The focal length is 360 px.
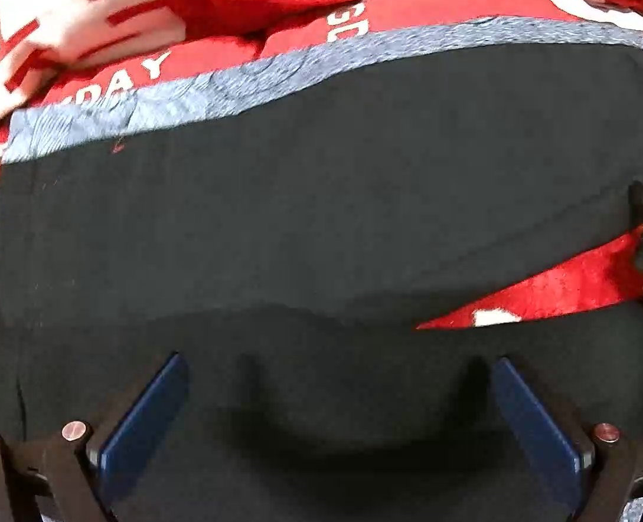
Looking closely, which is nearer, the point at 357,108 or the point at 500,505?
the point at 500,505

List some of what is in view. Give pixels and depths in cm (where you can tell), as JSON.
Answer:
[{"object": "pants", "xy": [277, 212], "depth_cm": 19.5}, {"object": "grey-blue band", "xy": [229, 88]}]

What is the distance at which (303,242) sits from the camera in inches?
7.28

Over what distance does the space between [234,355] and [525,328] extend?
0.140 metres

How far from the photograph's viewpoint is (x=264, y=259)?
0.187 meters

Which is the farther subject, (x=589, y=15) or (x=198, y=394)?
(x=589, y=15)

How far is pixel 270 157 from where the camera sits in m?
0.210

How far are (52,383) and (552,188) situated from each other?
0.323 meters

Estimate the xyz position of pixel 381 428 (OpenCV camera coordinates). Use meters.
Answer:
(0.026, 0.076, 0.151)

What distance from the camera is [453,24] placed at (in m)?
0.212

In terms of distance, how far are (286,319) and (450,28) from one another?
22.7 centimetres

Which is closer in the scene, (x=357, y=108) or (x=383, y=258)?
(x=383, y=258)

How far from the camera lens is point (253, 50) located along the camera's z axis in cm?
28.4

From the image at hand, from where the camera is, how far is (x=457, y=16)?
0.715 feet

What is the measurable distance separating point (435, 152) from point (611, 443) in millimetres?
164

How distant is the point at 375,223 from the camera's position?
0.180 m

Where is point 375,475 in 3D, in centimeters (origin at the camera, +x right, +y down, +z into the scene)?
(2.4, 9.9, 14.6)

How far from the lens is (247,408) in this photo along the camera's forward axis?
0.165m
